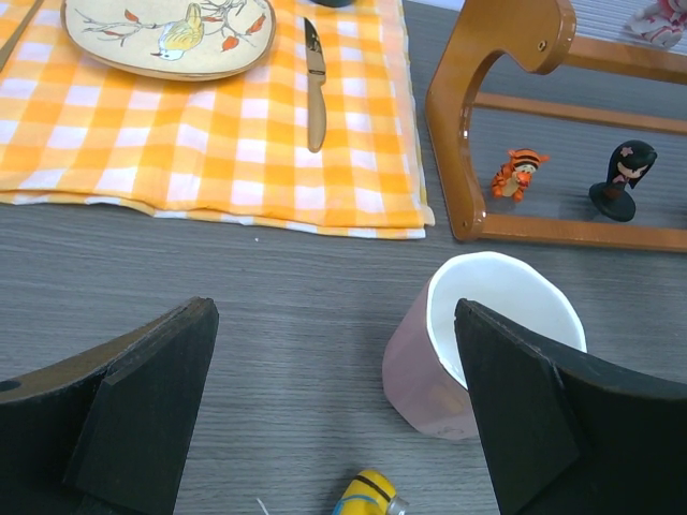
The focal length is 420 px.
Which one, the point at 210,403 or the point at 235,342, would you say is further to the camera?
the point at 235,342

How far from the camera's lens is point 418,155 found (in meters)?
0.406

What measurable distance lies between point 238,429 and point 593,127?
49.1 centimetres

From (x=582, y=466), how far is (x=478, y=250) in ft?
0.988

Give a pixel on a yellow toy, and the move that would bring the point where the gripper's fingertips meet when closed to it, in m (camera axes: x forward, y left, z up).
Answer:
(368, 494), offset (0.076, -0.016, -0.108)

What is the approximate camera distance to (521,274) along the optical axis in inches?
8.56

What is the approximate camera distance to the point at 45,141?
32.8cm

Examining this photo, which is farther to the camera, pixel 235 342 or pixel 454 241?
pixel 454 241

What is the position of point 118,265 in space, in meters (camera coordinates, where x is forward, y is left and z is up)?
(0.292, 0.158, -0.004)

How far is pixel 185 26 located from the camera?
0.425 metres

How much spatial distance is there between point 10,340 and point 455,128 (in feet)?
1.196

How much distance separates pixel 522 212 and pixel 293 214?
210 millimetres

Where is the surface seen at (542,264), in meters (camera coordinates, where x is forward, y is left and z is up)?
(0.368, -0.174, -0.004)

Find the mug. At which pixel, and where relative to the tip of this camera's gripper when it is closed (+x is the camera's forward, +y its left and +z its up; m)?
[429,376], offset (0.045, -0.043, -0.035)

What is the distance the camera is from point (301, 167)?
36.5 cm

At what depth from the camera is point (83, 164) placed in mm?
318

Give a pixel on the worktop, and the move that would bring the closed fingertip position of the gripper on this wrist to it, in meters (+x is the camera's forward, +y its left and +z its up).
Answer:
(215, 279), offset (0.152, 0.089, 0.004)

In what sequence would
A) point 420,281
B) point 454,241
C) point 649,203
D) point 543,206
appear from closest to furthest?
1. point 420,281
2. point 454,241
3. point 543,206
4. point 649,203

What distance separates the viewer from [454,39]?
38.0 centimetres

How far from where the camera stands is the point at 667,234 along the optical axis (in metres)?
0.385
